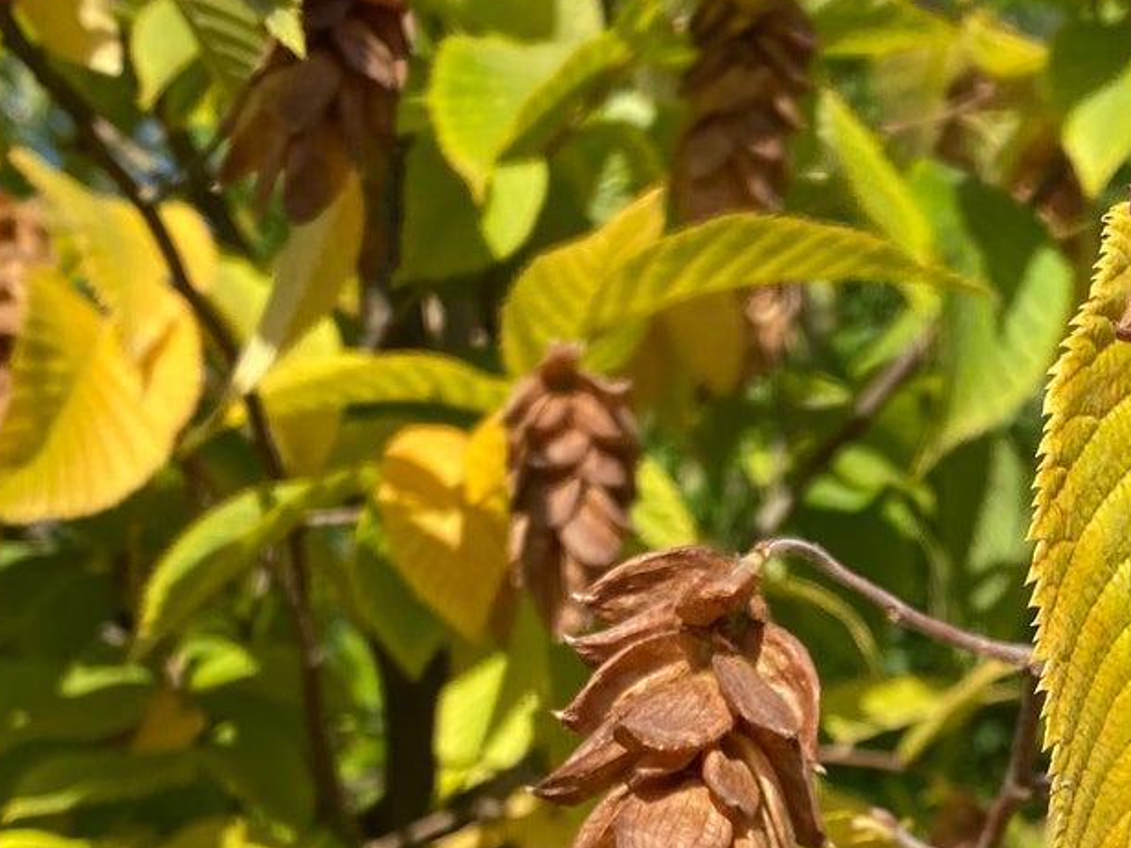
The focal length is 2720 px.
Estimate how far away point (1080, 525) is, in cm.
22.5
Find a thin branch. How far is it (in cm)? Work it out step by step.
Pixel: (893, 601)
Opposite edges: (762, 536), (1030, 669)
Size in pixels = √((1030 - 762)² + (669 - 536)²) = 299 px
Real size ≈ 3.0 cm
Distance = focal length · real size / size in pixels = 2720 · 3.0 / 299 = 27.3 cm
